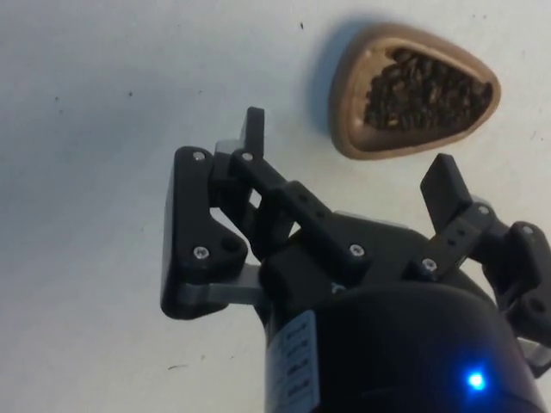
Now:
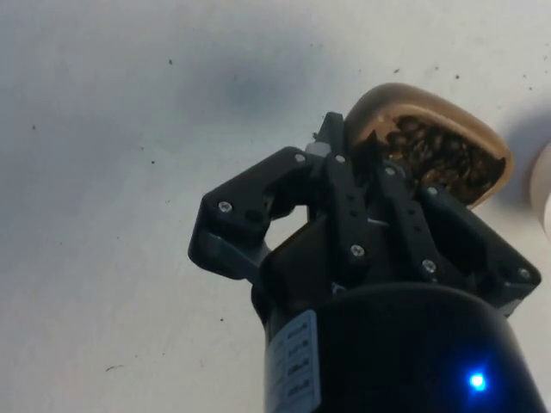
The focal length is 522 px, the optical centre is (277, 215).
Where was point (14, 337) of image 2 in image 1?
[75, 326]
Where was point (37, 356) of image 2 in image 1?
[98, 348]
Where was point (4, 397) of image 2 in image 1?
[56, 388]
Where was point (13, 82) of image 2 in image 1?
[114, 37]
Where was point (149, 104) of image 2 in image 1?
[267, 77]
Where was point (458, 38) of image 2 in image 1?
out of view
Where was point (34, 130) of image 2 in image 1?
[131, 97]
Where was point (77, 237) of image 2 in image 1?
[161, 224]
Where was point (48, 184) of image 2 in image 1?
[137, 162]
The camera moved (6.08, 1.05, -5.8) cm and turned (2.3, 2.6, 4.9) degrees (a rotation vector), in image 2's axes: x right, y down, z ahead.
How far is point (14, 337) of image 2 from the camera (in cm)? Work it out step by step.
Match in image 1: (75, 326)
Lens distortion: small
Without the rotation = (75, 326) rotated by (-2.3, -2.6, -4.9) degrees = (57, 369)
Shift in x = 57 − 14 = 43 px
Pixels from centre = 57 − 277 = -220 px
Depth = (focal length × move right − pixels from centre × move ahead) / shift = (522 × 6.08 − (-220) × (-5.8)) / 43 = (3173.76 − 1276) / 43 = 1897.76 / 43 = 44.1 cm
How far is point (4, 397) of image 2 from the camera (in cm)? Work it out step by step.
Match in image 1: (56, 388)
Lens distortion: small
Without the rotation = (56, 388) rotated by (-2.3, -2.6, -4.9) degrees = (41, 435)
Shift in y = 435 − 397 = 38 px
Pixels from centre = 435 − 215 = 220 px
Depth = (focal length × move down − pixels from centre × move ahead) / shift = (522 × 1.05 − 220 × (-5.8)) / 38 = (548.1 − (-1276)) / 38 = 1824.1 / 38 = 48.0 cm
